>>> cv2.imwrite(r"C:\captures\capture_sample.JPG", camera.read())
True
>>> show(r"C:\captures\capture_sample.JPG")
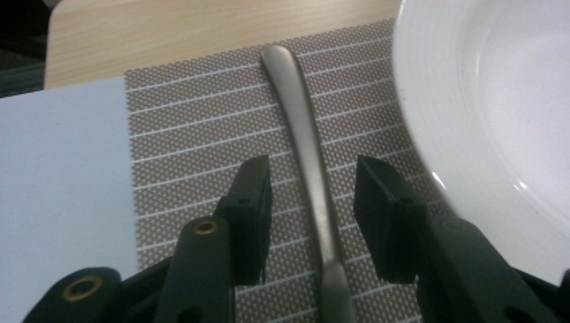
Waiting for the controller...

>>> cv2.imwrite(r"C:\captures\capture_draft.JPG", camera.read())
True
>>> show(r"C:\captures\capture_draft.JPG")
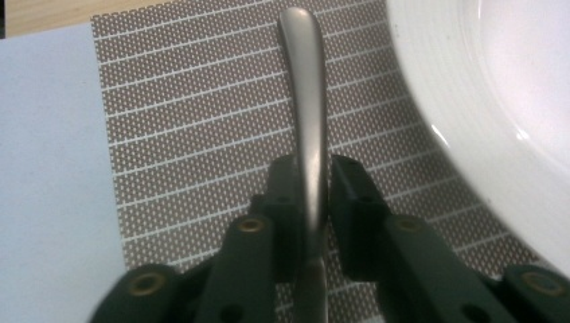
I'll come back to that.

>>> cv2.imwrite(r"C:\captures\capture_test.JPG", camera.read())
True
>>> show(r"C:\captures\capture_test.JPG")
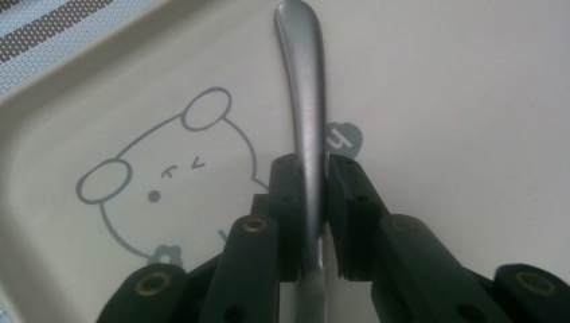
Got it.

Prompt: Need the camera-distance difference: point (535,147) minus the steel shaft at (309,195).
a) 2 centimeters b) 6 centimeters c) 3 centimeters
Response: c

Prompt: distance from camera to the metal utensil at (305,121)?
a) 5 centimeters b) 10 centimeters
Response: b

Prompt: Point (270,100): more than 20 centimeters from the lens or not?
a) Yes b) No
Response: b

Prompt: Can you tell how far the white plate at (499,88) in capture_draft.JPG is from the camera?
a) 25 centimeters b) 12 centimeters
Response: b

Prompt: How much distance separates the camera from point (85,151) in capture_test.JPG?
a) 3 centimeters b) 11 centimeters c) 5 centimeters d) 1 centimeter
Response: b

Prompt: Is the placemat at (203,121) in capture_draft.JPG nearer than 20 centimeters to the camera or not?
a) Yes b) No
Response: a

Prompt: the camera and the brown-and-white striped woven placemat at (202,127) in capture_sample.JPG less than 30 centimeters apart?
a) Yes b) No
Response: a

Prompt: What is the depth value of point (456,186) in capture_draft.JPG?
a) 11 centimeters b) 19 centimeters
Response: a

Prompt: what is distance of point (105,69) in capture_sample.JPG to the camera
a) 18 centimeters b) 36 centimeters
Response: a

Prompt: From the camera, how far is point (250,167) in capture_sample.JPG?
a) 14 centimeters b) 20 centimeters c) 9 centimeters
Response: c

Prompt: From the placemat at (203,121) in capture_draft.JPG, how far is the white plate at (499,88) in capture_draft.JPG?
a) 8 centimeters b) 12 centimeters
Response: b

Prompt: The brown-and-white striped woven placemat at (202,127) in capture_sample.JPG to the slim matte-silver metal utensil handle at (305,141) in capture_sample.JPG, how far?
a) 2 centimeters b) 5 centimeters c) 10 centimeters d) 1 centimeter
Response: b

